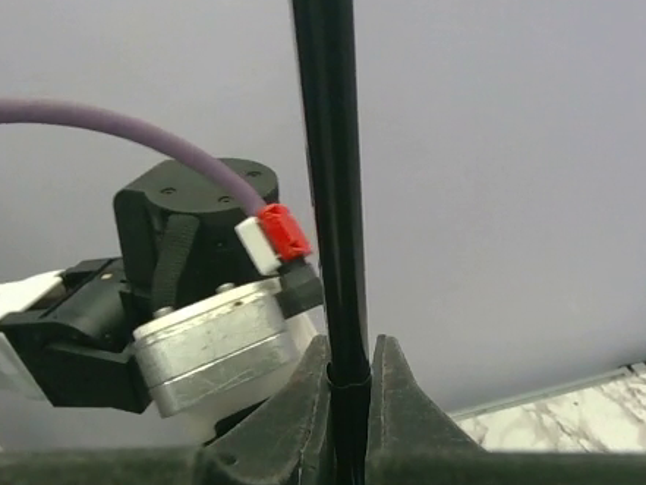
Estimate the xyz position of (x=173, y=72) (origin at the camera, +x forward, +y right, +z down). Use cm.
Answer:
(62.5, -15.3, -17.6)

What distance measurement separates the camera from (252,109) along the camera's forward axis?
0.651 m

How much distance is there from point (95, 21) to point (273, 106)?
188 mm

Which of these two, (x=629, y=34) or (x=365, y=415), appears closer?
(x=365, y=415)

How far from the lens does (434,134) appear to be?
68.8cm

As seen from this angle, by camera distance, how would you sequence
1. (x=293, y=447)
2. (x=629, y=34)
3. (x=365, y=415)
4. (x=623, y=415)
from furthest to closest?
(x=623, y=415)
(x=629, y=34)
(x=365, y=415)
(x=293, y=447)

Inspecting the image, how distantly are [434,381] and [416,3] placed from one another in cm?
51.9

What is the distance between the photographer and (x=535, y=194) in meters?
0.738

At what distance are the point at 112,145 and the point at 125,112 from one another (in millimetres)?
41

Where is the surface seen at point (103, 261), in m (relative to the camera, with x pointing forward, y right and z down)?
(0.347, -0.126, 0.012)

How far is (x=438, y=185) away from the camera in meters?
0.716

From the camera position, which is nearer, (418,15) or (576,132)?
(418,15)

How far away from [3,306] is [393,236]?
489mm

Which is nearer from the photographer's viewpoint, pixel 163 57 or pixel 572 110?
pixel 163 57

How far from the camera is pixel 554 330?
2.737 ft

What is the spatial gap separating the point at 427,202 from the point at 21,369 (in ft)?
1.682

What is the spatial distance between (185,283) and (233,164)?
6.2 cm

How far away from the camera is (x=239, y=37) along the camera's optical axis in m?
0.618

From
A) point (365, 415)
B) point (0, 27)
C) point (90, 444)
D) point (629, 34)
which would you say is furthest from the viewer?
point (90, 444)

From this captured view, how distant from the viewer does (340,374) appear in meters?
0.101

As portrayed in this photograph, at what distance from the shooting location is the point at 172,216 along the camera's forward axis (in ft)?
0.787

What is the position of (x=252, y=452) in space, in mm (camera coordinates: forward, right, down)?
(77, -9, 28)

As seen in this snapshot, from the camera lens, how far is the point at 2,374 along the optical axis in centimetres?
33.3
